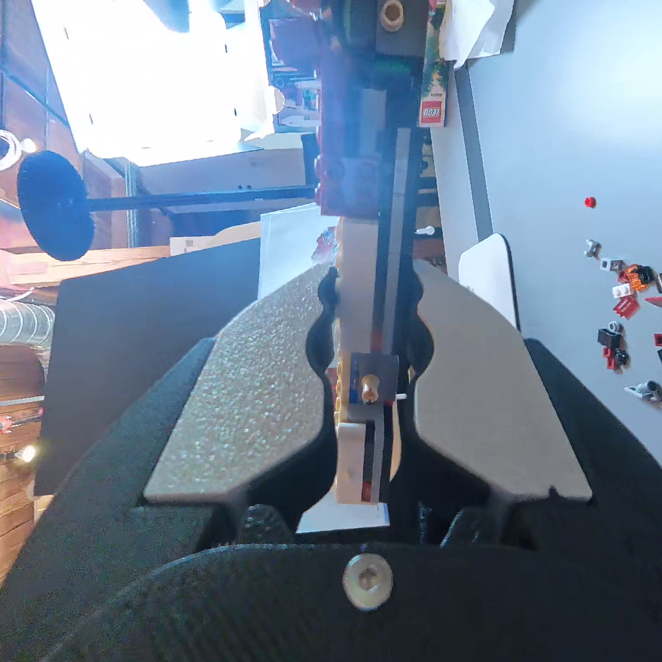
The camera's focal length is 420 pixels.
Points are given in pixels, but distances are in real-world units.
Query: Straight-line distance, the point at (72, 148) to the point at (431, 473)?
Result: 515.1 cm
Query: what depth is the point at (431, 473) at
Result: 7.1 cm
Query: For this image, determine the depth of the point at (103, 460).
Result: 7.4 cm
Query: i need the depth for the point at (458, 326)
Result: 9.6 cm
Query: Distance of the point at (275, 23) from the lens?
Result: 9.3 cm
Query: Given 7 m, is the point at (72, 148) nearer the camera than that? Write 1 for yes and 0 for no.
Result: 1
